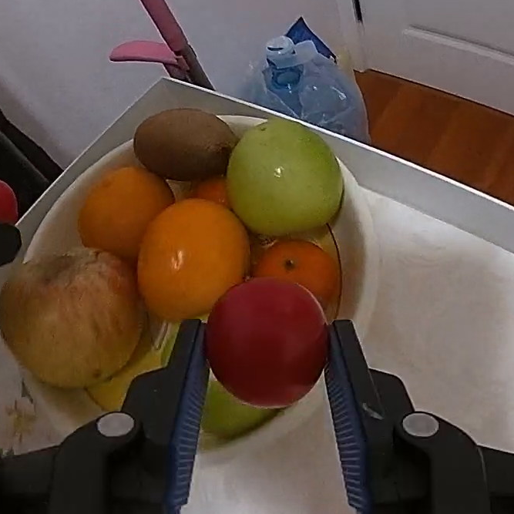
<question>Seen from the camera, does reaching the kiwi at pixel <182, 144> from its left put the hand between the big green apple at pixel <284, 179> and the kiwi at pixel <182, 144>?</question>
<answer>No</answer>
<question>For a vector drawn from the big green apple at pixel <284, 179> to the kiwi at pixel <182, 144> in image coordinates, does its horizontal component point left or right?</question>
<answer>Left</answer>
